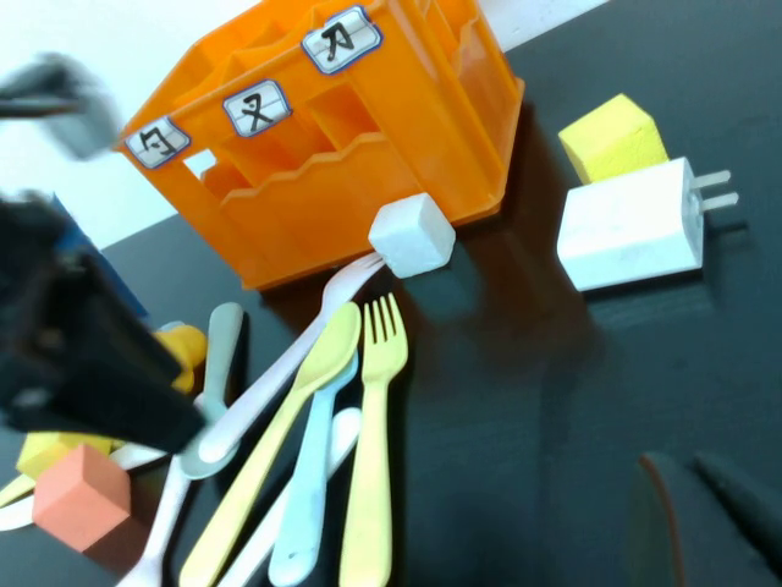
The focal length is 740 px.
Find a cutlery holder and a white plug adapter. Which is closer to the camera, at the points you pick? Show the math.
Cutlery holder: at (368, 133), depth ~ 40.5 cm
White plug adapter: at (629, 228), depth ~ 31.8 cm
Depths: 31.8 < 40.5
Closer: white plug adapter
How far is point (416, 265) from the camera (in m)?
0.42
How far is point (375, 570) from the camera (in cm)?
28.5
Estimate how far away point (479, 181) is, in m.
0.42
